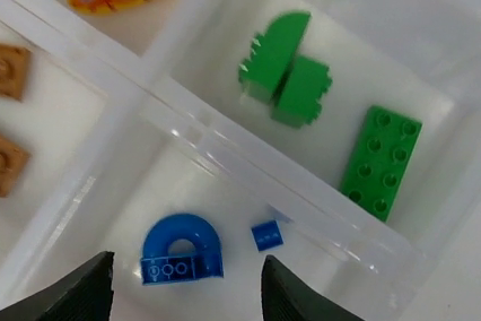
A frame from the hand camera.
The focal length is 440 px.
Suppose a hand passes sideways just in front of the lens, blocking the tiny blue brick located at (268, 236) later than the blue curved lego located at (163, 267). From which side, left or right, did it enter? -> Left.
If the blue curved lego located at (163, 267) got shoved away from the tiny blue brick located at (268, 236), would it move to the right from the camera's view? -> No.
